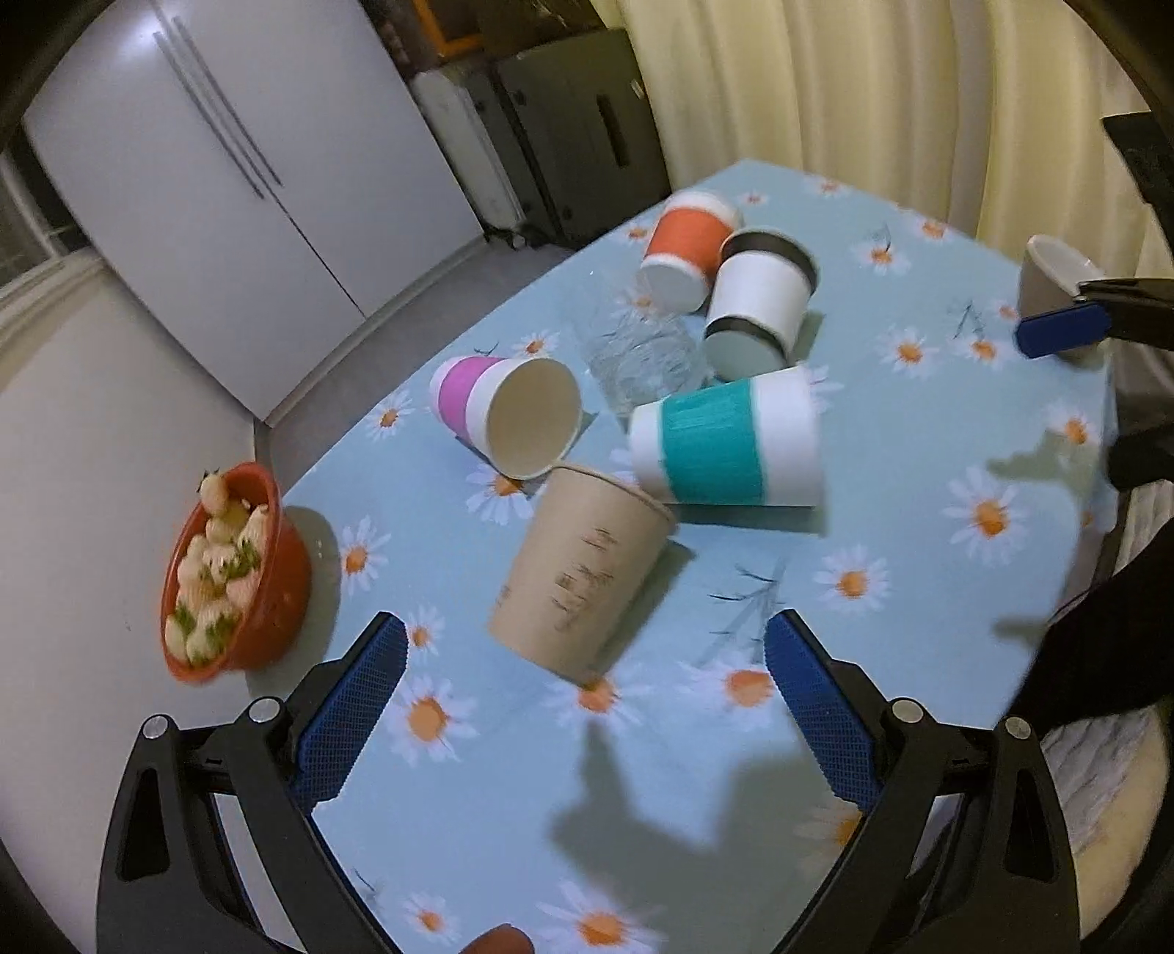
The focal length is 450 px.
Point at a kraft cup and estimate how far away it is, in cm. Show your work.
Pixel: (580, 573)
Edge pixels: (531, 661), (622, 482)
Size in the image = √((622 − 531)² + (661 − 482)²) = 201 px
Physical size ≈ 8.8 cm
Depth = focal length × physical size ÷ size in the image = 450 × 8.8 ÷ 201 = 19.7 cm
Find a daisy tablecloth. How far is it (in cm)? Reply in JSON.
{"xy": [918, 588], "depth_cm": 18.8}
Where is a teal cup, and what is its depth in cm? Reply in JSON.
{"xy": [727, 448], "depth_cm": 19.9}
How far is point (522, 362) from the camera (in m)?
0.246
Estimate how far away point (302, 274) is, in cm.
106.9
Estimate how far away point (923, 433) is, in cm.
22.7
